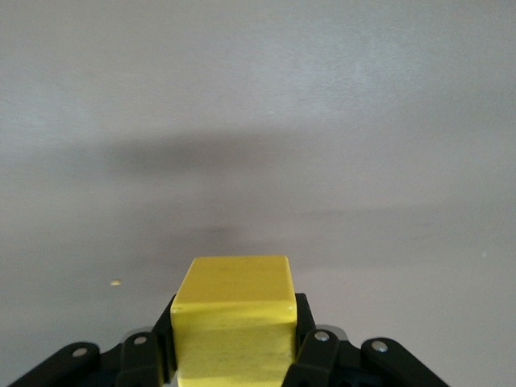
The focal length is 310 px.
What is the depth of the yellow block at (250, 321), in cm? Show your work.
Real span ~ 5.0 cm
Edge pixels: (172, 321), (296, 321)
Span in the image = 296 - 172 = 124 px
Depth = focal length * real span / span in the image = 310 * 5.0 / 124 = 12.5 cm
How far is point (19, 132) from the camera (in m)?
0.24
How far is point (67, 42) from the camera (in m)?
0.22
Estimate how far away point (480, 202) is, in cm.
24.9
